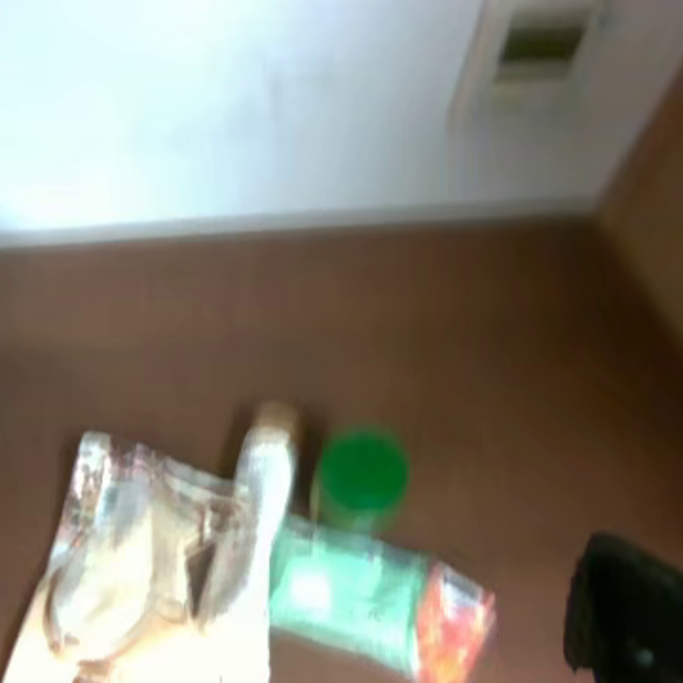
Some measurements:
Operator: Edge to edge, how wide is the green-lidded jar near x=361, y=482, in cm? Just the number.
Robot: 6.5
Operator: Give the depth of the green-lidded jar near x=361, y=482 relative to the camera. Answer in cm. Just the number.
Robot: 45.6
